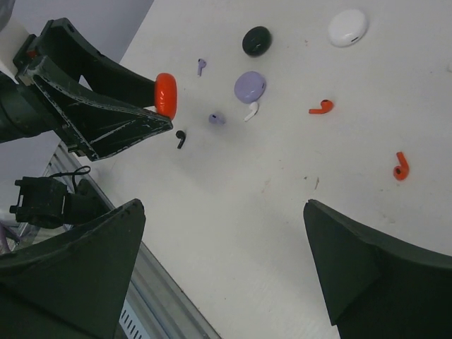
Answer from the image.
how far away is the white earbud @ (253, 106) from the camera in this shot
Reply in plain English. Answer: Its depth is about 413 millimetres.
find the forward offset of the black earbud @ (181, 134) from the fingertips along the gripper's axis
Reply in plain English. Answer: Roughly 277 millimetres.
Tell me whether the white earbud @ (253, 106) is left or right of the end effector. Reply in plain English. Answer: Easy: right.
